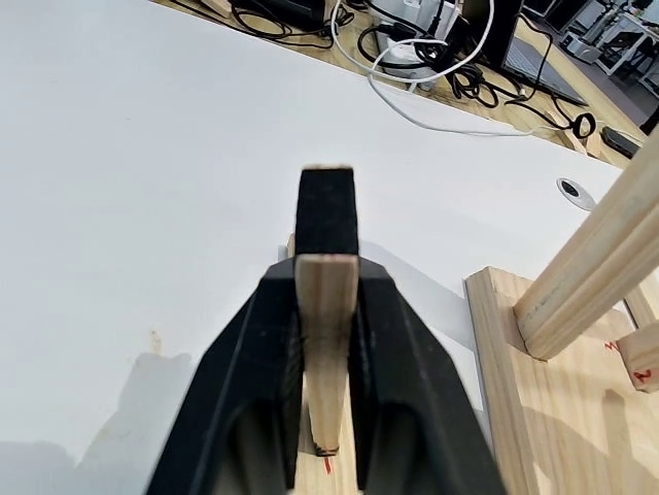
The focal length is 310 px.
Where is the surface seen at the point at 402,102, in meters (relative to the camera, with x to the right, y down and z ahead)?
(0.103, -0.209, 0.431)

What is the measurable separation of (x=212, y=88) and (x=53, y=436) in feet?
1.024

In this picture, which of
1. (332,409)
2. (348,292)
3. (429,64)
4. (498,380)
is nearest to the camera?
(348,292)

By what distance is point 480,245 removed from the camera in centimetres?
30.5

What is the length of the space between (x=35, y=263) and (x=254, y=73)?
0.295m

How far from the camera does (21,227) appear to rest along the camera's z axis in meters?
0.186

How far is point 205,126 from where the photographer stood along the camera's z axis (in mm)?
286

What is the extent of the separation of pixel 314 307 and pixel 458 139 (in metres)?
0.432

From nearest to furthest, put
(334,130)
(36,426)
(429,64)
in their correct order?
(36,426) < (334,130) < (429,64)

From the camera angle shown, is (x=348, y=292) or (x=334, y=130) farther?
(x=334, y=130)

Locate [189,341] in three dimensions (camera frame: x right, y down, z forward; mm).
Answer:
(-78, 49, 177)

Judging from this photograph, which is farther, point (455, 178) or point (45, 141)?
point (455, 178)

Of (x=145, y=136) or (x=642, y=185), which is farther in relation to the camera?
(x=145, y=136)

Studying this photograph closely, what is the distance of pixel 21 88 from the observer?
247mm

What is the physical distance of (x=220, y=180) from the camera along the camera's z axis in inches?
9.98

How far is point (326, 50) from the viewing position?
471 mm

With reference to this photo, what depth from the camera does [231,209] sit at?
9.46 inches

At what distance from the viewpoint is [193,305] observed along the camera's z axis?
190 mm

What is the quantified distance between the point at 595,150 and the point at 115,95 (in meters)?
0.732

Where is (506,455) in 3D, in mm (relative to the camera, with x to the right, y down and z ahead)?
(106, 119, 185)

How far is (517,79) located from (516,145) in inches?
12.93

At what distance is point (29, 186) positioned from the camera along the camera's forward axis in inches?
7.96

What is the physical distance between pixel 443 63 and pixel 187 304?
49.9 centimetres
